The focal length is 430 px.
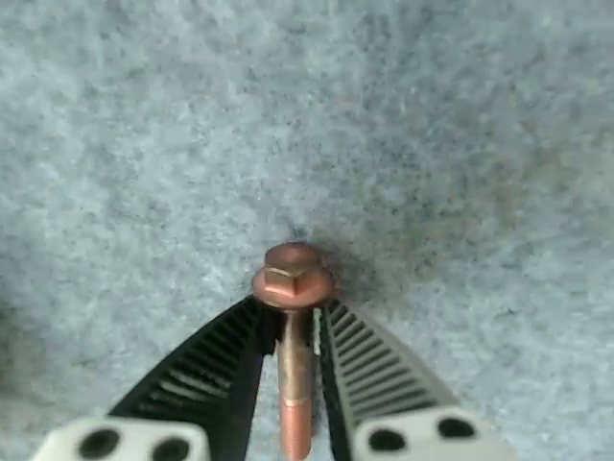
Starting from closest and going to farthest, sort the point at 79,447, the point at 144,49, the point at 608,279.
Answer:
1. the point at 79,447
2. the point at 144,49
3. the point at 608,279

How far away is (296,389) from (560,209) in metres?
0.084

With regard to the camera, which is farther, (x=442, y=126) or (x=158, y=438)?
(x=442, y=126)

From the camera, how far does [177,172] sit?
0.347 ft

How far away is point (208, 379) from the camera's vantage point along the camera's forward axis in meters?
0.092

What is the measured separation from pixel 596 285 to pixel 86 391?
0.497 ft

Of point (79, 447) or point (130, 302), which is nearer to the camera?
point (79, 447)

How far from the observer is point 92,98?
0.325ft

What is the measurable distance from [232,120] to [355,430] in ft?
0.230

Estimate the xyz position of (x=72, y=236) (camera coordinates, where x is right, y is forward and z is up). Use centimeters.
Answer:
(-6.1, 11.3, -0.2)

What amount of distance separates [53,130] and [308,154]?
60 mm

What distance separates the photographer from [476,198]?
10.7 cm

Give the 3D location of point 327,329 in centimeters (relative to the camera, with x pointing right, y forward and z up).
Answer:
(0.5, 10.5, -2.4)

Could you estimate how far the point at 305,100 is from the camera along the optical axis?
0.098m

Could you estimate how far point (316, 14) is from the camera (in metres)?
0.092

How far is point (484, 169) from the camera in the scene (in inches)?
4.11

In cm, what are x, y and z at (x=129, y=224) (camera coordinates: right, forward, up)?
(-4.5, 11.2, 0.2)

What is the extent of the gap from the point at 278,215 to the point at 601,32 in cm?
8.2

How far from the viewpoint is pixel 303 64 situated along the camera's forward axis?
0.313 ft

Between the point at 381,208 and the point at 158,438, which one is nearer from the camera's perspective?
the point at 158,438

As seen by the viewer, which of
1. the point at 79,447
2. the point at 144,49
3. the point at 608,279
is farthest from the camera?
the point at 608,279

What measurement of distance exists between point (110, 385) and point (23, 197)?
0.205ft

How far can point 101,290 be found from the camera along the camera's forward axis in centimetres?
12.0
